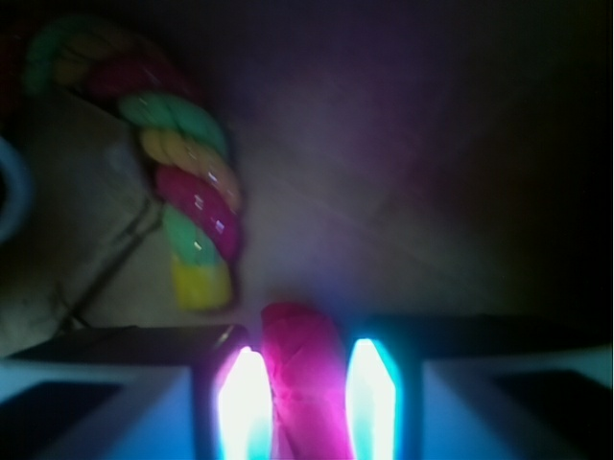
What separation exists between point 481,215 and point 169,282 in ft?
0.266

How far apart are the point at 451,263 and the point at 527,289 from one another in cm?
2.0

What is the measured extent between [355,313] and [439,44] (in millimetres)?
66

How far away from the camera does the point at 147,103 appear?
0.220 ft

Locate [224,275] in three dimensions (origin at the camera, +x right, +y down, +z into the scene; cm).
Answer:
(-1.5, 0.9, 7.2)

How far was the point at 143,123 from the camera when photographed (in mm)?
68

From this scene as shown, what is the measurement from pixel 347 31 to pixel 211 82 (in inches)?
1.31

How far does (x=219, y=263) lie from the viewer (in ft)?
0.232

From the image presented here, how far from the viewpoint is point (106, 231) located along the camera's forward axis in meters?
0.082

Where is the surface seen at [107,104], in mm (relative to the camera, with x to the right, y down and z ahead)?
(-42, -29, 69)

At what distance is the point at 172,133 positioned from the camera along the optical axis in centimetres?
6.7

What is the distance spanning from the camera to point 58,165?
3.12 inches

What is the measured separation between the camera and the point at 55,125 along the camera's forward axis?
76 millimetres

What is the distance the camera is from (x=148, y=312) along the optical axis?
85 mm

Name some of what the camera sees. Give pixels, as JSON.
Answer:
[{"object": "paper", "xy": [306, 379]}]
